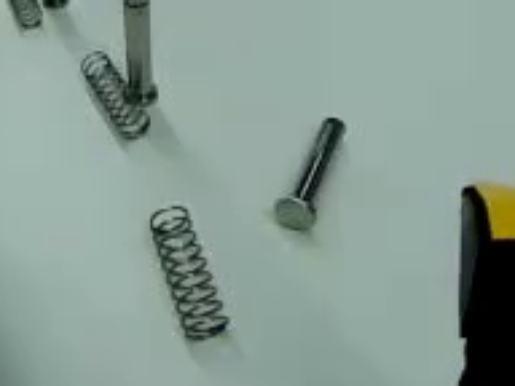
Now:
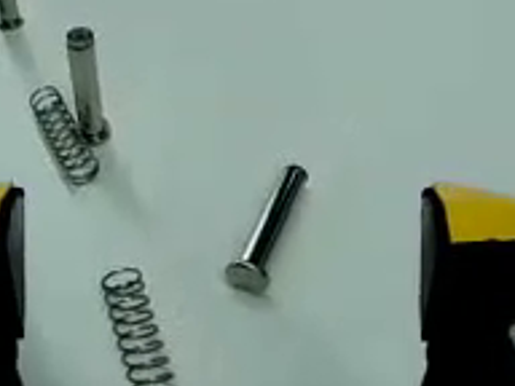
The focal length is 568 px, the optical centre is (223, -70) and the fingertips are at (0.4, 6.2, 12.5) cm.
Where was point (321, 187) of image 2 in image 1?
[354, 146]
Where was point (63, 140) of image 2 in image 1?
[113, 101]
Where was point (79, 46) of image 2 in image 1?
[135, 5]
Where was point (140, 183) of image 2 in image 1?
[186, 139]
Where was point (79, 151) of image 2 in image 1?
[129, 110]
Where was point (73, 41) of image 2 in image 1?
out of view
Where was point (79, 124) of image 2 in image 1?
[129, 86]
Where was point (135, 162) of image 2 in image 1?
[179, 122]
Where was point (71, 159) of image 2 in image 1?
[122, 117]
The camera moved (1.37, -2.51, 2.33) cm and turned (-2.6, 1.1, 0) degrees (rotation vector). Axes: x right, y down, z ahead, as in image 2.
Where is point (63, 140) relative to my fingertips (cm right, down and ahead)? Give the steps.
Match in image 1: (113, 101)
Lens distortion: too large to triangulate
Depth ≈ 22.5 cm
Right of the camera ≈ -6.9 cm
Down from the camera ≈ 9.0 cm
From the fingertips = (right, down, depth) − fingertips = (-6.9, 9.0, 22.5) − (0.4, 6.2, 12.5) = (-7.3, 2.8, 10.0) cm
Between the fingers? no
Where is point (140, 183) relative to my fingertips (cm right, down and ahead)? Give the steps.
Match in image 1: (186, 139)
Lens distortion: too large to triangulate
Depth ≈ 22.0 cm
Right of the camera ≈ -3.5 cm
Down from the camera ≈ 10.6 cm
From the fingertips = (right, down, depth) − fingertips = (-3.5, 10.6, 22.0) − (0.4, 6.2, 12.5) = (-3.9, 4.4, 9.5) cm
Between the fingers? no
